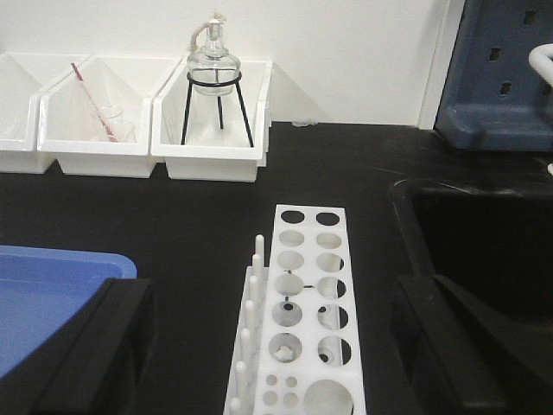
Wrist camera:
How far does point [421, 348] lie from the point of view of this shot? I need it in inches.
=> Roughly 3.7 inches from the viewpoint.
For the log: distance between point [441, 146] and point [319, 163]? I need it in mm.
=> Straight line: 220 millimetres.
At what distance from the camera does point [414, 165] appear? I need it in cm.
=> Estimated at 68.2 centimetres.
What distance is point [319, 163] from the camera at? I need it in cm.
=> Somewhere near 68.4 centimetres.
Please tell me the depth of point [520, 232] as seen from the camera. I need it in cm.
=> Depth: 65.1 centimetres.
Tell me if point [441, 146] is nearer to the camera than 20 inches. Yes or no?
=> No
